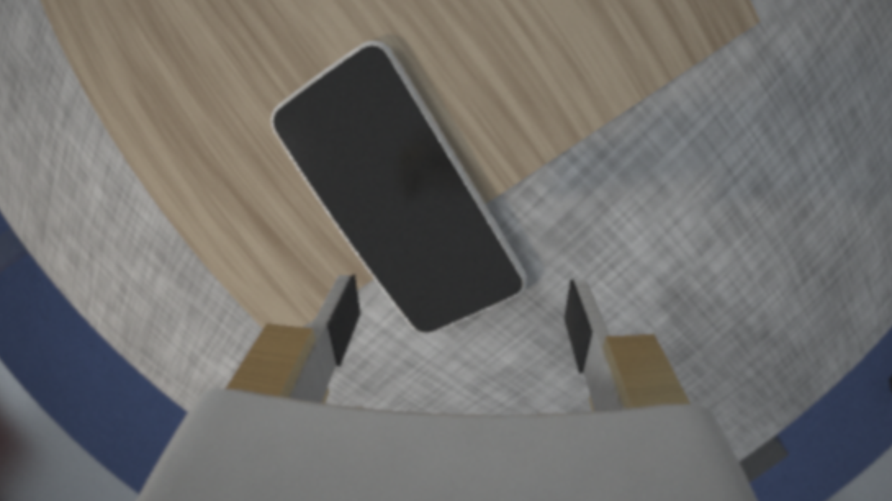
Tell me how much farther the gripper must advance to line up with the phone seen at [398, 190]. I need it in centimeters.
6.2 cm
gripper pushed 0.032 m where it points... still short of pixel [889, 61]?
Yes
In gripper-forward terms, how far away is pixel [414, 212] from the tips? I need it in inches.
2.4 in
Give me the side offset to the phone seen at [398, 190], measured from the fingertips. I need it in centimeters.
3.2 cm to the left
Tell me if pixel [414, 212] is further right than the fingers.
No
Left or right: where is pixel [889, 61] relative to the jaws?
Right
